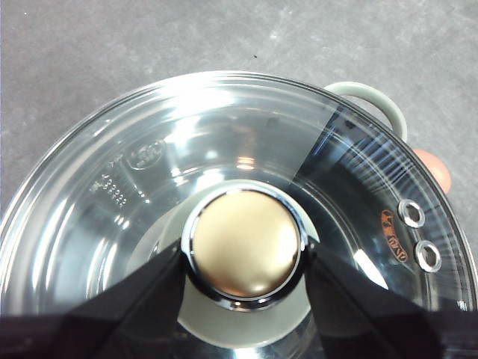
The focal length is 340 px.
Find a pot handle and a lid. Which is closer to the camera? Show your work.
Pot handle: at (359, 90), depth ≈ 23.7 cm
Lid: at (118, 187), depth ≈ 21.3 cm
Comparison: 21.3 < 23.7
Closer: lid
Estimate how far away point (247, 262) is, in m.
0.109
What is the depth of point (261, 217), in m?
0.116
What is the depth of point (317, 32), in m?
0.417
